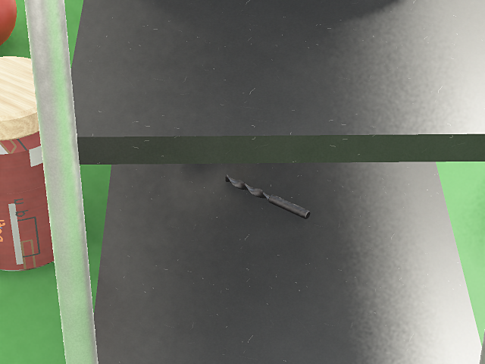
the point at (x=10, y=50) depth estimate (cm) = 85
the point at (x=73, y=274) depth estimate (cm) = 52
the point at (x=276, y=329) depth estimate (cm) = 61
